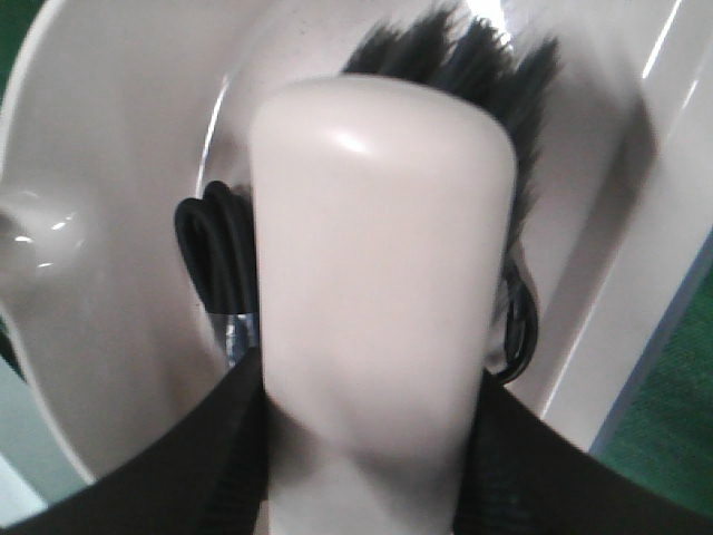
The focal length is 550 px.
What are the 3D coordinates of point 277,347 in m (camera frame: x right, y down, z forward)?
(-0.013, 0.016, 0.092)

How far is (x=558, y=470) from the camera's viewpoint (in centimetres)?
7.3

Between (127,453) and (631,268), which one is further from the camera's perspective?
(127,453)

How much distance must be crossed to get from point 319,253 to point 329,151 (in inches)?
0.58

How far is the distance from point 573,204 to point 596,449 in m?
0.08

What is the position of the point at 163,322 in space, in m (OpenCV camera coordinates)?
(-0.070, 0.027, 0.201)

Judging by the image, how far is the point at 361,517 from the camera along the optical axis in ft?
0.32

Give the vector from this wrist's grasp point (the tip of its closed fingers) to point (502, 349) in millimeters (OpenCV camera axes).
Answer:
(45, 1, 49)

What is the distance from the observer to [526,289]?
0.16 m

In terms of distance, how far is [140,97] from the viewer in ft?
0.51

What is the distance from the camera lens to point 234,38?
0.551ft

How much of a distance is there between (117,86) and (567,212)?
0.416 feet

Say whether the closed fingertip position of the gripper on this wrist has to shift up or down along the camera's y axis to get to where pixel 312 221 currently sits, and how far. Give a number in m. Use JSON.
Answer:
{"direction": "up", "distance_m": 0.034}

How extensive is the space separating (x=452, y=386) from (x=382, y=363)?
1.3cm

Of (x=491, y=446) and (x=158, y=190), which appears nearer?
(x=491, y=446)

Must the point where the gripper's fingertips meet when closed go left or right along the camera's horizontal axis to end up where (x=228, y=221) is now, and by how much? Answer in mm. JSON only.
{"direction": "left", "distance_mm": 39}

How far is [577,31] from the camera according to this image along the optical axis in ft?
0.46

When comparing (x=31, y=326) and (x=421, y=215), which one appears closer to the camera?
(x=421, y=215)

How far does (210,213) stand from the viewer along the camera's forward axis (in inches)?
6.66

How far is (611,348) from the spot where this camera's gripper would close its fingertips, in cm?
8.3

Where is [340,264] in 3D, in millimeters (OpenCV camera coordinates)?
(-2, 2, 79)

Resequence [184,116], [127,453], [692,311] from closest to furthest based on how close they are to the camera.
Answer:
1. [692,311]
2. [184,116]
3. [127,453]

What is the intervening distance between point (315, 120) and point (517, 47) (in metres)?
0.09

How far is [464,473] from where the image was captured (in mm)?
99

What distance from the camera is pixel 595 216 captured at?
0.15m

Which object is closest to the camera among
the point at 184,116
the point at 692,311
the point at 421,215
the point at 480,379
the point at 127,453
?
the point at 421,215

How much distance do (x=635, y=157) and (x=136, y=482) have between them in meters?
0.13
